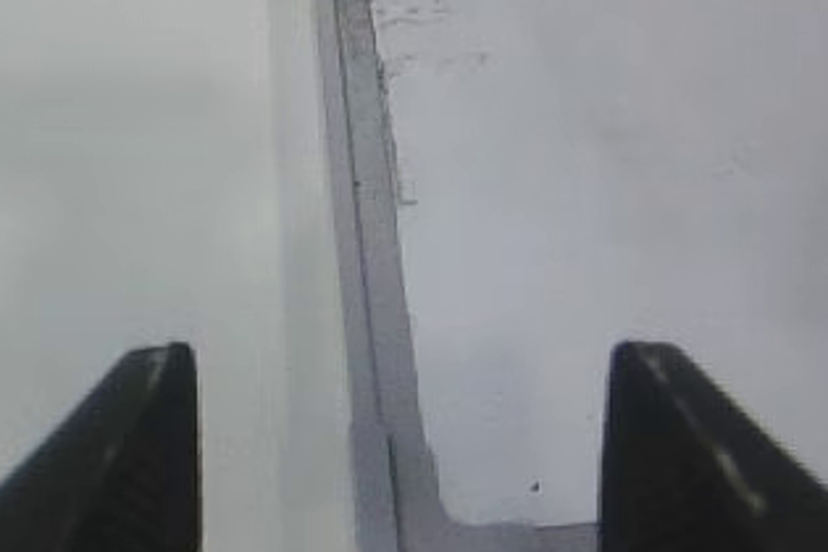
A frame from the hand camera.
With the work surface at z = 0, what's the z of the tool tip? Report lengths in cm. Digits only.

19.7

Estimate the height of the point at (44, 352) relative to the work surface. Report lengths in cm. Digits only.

0.0

